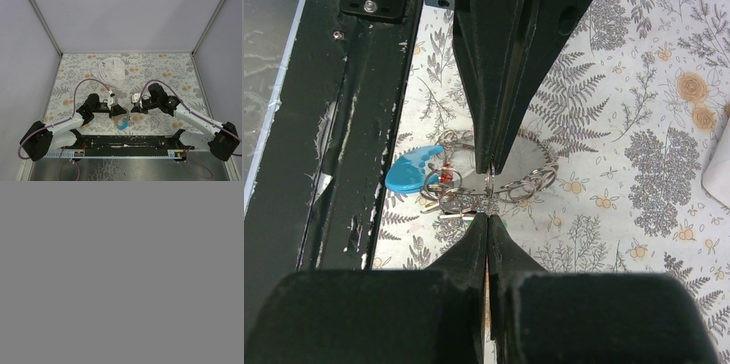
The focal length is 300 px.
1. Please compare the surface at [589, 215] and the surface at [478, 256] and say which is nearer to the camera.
surface at [478, 256]
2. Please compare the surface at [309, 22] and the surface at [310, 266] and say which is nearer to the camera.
surface at [310, 266]
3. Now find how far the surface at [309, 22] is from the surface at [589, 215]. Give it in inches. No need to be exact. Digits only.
15
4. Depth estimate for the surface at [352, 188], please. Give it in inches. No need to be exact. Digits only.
12
